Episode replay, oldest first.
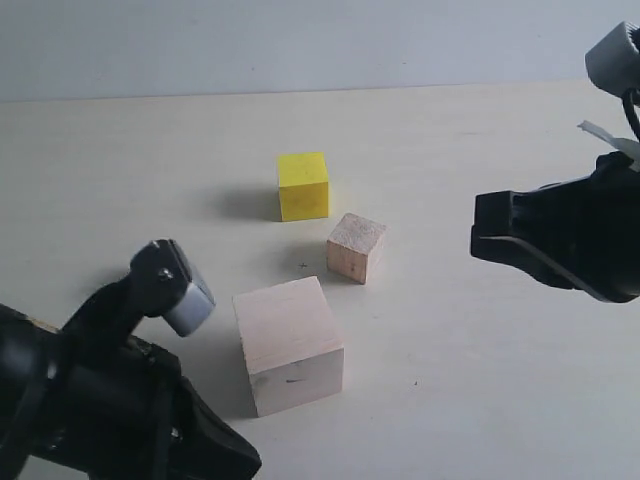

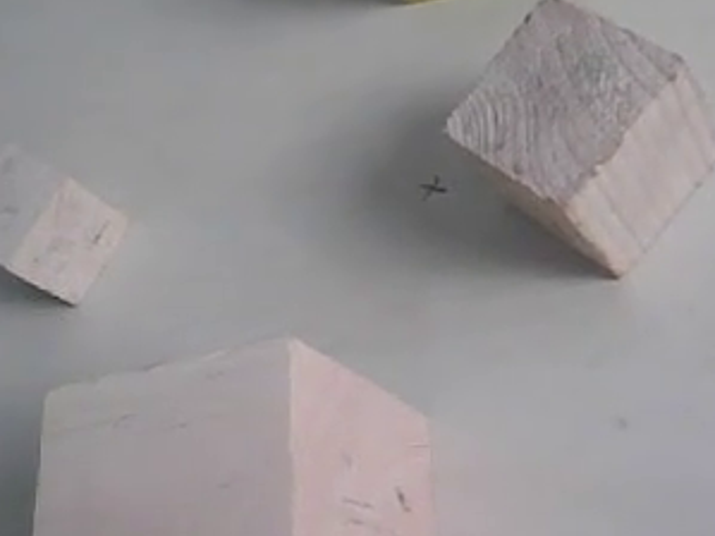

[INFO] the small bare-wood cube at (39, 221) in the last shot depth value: 16.6 inches
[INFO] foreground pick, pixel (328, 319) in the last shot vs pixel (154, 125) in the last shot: pixel (328, 319) in the last shot
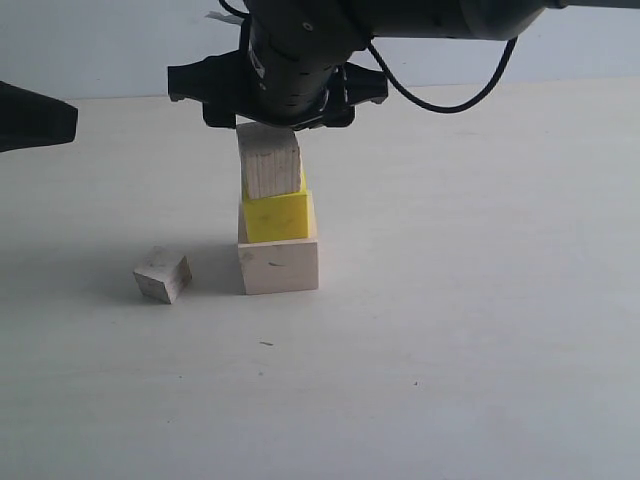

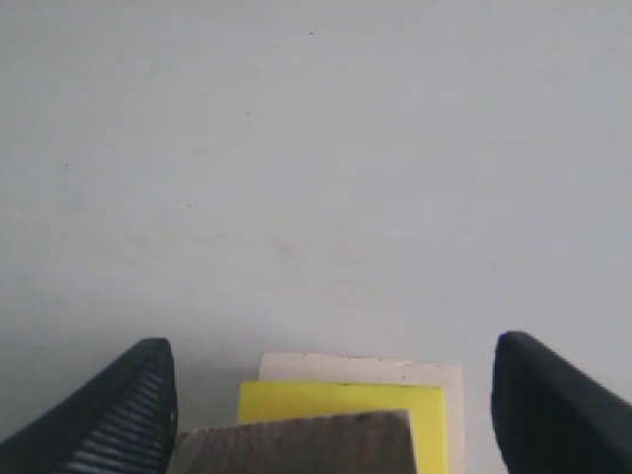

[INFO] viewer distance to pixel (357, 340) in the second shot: 14.9 inches
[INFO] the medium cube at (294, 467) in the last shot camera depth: 4.5 inches
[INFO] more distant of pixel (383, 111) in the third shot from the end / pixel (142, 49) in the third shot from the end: pixel (142, 49) in the third shot from the end
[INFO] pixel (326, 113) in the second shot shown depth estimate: 16.6 inches
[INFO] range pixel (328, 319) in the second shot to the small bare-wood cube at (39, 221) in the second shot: 4.5 inches
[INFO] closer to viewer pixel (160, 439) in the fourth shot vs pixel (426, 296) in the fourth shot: pixel (160, 439) in the fourth shot
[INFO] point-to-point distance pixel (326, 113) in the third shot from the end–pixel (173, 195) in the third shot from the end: 2.7 inches
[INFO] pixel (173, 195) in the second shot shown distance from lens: 17.6 inches
